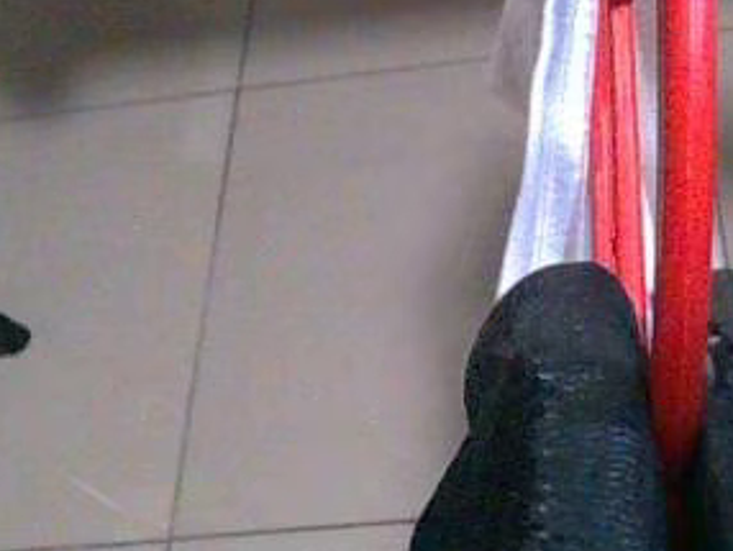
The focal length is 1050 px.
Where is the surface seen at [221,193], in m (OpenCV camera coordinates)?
(-0.159, -0.092, 1.210)

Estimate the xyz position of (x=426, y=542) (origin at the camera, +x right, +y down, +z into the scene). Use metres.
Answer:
(0.004, 0.017, 0.068)

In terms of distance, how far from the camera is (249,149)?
1232 mm

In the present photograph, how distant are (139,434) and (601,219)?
100.4 cm

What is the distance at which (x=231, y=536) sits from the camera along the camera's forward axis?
1006 millimetres

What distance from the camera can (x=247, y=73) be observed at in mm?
1293

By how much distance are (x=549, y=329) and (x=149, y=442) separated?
1.04m

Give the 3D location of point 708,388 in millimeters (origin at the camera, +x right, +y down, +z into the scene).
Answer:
(23, 8, 69)

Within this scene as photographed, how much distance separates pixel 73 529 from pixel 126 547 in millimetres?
60

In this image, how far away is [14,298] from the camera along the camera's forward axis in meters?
1.21

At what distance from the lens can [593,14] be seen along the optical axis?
136mm

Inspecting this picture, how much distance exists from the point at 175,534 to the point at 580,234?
947mm

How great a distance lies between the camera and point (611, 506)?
6.0cm

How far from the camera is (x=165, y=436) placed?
3.526ft

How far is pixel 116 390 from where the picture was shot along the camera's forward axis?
3.662ft

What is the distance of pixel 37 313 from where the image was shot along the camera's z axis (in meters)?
1.19
